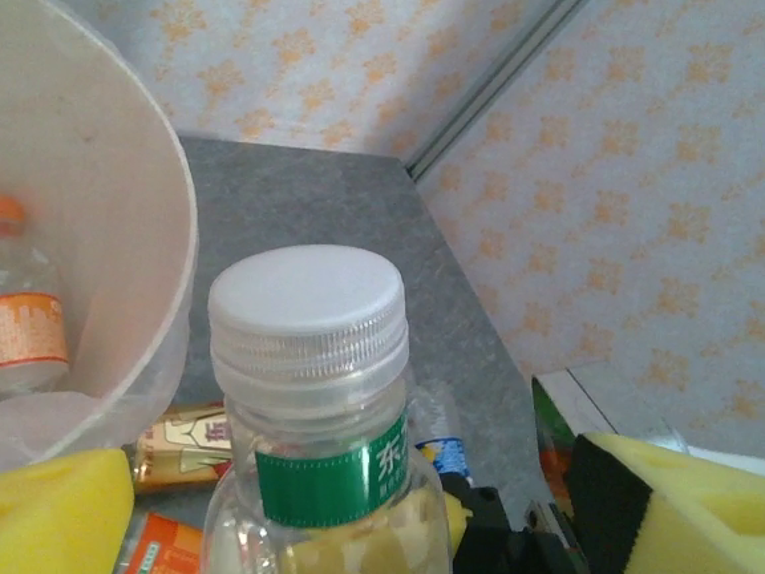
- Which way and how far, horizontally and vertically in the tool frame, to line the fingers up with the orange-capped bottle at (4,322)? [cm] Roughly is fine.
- Move 19 cm left and 8 cm down.
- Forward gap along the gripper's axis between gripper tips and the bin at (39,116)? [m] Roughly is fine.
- Approximately 0.21 m.
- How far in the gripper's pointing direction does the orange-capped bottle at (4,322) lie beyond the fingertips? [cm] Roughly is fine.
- Something like 17 cm.
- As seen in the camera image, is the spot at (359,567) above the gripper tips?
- No.
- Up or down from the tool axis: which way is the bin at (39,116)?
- You'd move up.
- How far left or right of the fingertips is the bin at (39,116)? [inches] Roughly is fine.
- Roughly 7 in left for the bin at (39,116).
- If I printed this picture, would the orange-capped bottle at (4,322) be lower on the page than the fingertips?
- No.
